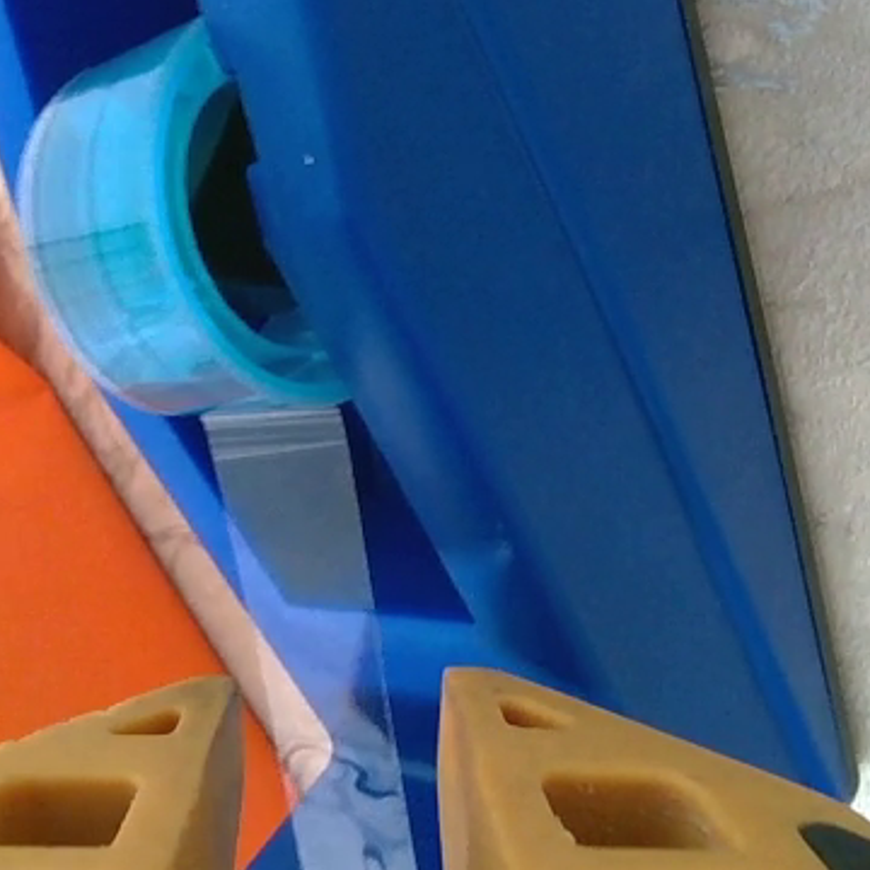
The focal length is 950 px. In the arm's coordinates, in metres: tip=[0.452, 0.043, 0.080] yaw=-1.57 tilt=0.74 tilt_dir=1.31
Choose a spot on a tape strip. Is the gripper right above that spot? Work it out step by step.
Tape strip: at (296, 523)
Going straight down, the gripper lands at: (344, 714)
Offset right in the image ≈ -0.006 m
Offset up in the image ≈ 0.019 m
Image right, in the arm's axes = (cos(yaw), sin(yaw)) = (cos(-1.57), sin(-1.57)) = (0.001, -1.000)
Image up, in the arm's axes = (-sin(yaw), cos(yaw)) = (1.000, 0.001)
Move = offset right × image right + offset up × image up = -0.006 × (0.001, -1.000) + 0.019 × (1.000, 0.001) = (0.019, 0.006) m
Target = tip + move = (0.452, 0.043) + (0.019, 0.006) = (0.471, 0.049) m
Distance to move = √(0.019² + 0.006²) = 0.01992 m
Lined up (within 0.02 m)? 0.01992 < 0.02, so yes
